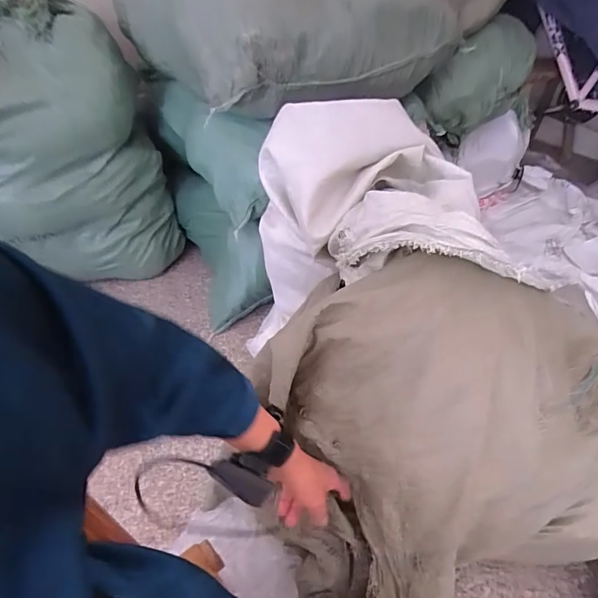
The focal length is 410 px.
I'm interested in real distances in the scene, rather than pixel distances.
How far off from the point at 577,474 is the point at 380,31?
91.9cm

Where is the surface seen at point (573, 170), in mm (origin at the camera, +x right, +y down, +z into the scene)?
(1159, -528, 1714)

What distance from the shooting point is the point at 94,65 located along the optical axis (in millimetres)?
1126

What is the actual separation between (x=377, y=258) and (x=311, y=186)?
23.4 cm

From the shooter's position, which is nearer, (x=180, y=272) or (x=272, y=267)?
(x=272, y=267)

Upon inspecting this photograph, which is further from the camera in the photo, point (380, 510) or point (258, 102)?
point (258, 102)

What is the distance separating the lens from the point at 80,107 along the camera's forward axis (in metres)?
1.126

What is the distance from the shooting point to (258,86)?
91.7 centimetres

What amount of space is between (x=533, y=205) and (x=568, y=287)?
50.8 cm

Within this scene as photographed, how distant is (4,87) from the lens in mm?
1065

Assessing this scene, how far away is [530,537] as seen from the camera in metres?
0.504

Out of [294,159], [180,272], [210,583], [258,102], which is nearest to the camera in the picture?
[210,583]

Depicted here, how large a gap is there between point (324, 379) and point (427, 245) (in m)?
0.231

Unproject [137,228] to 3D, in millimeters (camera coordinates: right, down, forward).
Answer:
(-489, -203, 1371)

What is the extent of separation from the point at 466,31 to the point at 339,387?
1.134 metres

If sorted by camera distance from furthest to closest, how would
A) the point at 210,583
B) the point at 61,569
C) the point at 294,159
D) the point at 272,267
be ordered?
1. the point at 272,267
2. the point at 294,159
3. the point at 210,583
4. the point at 61,569

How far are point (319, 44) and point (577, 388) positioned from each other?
0.811m

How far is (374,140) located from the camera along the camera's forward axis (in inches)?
29.40

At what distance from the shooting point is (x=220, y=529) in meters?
0.560

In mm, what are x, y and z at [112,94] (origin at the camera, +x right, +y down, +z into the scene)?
(-454, -494, 1159)

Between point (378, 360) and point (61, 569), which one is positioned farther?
point (378, 360)

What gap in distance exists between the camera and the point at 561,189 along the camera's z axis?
58.42 inches

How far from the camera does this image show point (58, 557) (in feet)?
0.595
